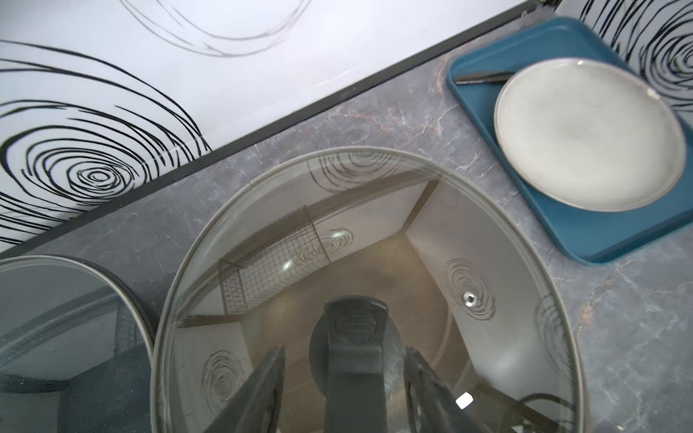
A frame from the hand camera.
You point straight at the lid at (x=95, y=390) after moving 10.9 in to the left and 7.5 in down.
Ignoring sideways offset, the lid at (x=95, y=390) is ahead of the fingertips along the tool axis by 3.8 in.
